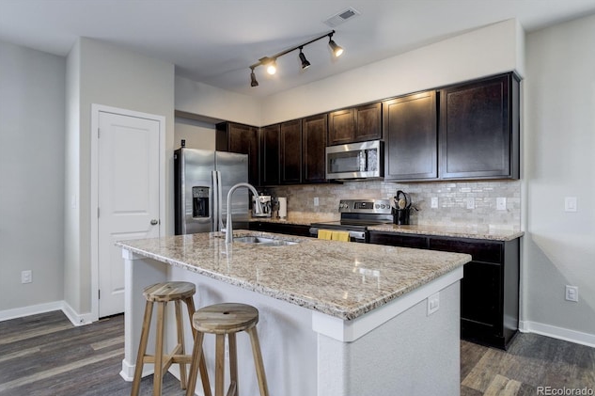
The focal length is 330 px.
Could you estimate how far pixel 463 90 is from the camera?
2978 mm

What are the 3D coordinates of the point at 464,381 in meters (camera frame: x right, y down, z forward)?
(1.07, 1.17, 2.11)

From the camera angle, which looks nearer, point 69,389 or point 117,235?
point 69,389

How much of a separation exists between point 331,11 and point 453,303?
91.6 inches

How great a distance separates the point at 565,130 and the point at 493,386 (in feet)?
7.01

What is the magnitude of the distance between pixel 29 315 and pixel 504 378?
423 centimetres

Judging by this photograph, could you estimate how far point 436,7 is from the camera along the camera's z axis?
2572mm

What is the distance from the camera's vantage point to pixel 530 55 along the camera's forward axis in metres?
2.94

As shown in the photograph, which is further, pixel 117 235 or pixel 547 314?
pixel 117 235

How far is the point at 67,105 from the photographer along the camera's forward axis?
3523 millimetres

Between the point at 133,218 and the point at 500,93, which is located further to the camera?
the point at 133,218

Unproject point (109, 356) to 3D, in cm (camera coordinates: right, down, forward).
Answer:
(-140, 118, 245)

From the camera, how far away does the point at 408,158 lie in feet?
10.9

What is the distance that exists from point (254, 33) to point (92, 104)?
67.3 inches

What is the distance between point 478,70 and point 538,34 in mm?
618

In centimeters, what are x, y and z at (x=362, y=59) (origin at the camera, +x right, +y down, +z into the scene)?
(71, -151, 360)

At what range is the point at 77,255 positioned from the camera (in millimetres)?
3160

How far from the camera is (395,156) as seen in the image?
3436 millimetres

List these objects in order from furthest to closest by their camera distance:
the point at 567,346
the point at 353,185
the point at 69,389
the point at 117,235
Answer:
the point at 353,185, the point at 117,235, the point at 567,346, the point at 69,389

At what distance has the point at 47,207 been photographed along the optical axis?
3.48 metres

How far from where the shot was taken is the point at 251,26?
2890 millimetres

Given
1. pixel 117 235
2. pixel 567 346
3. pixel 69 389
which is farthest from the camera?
pixel 117 235

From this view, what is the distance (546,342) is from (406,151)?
2.00 meters
